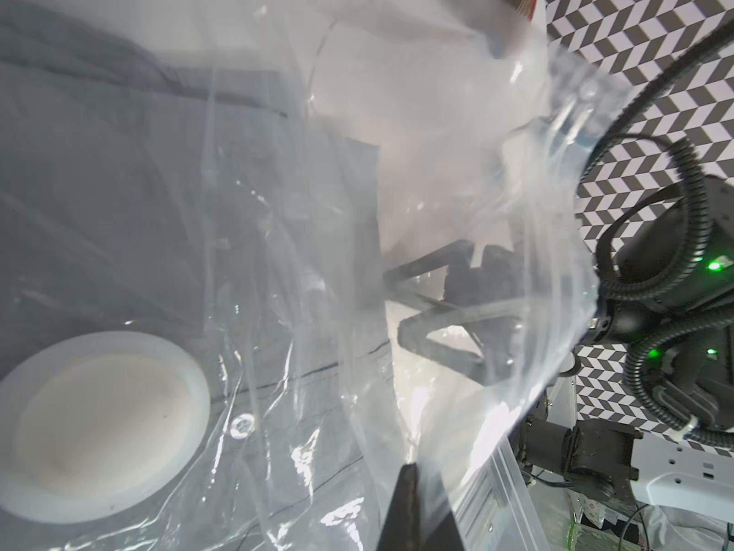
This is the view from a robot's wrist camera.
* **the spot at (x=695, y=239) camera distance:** 6.1 in
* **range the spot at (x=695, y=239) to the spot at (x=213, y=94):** 9.9 in
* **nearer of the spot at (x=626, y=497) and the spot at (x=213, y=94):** the spot at (x=213, y=94)
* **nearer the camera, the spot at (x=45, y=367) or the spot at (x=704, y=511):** the spot at (x=45, y=367)
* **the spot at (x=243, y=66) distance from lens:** 6.0 in
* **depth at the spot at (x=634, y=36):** 17.9 in
